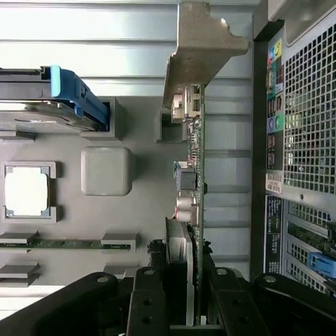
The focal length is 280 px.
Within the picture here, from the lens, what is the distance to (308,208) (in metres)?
0.22

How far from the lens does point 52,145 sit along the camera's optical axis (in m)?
0.30

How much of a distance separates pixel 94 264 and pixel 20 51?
0.25 meters

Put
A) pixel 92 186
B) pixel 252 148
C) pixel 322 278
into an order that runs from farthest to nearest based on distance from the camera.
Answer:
pixel 252 148 > pixel 322 278 > pixel 92 186

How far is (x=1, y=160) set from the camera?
294 millimetres

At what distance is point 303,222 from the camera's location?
0.25m

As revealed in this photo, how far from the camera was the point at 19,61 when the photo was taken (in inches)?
11.85

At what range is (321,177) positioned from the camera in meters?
0.20

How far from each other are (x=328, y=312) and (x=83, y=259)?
267 mm

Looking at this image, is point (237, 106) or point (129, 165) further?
point (237, 106)

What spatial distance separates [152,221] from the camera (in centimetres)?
30.3

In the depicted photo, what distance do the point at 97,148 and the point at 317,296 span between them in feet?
0.41

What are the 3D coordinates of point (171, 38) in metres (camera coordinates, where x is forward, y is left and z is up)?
(0.302, -0.003, 0.142)

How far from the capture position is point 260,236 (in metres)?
0.29

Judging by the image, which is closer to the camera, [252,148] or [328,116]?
[328,116]

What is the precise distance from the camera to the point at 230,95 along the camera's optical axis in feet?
1.00

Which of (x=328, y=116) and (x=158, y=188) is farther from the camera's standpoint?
(x=158, y=188)

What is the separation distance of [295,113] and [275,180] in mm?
69

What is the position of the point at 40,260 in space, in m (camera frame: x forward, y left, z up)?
(0.299, 0.141, -0.103)

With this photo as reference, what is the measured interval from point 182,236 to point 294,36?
203 mm

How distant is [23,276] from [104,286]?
0.23 meters

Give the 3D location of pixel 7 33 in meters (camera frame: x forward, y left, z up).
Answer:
(0.300, 0.177, 0.149)

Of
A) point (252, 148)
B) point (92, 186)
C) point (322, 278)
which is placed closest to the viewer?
point (92, 186)
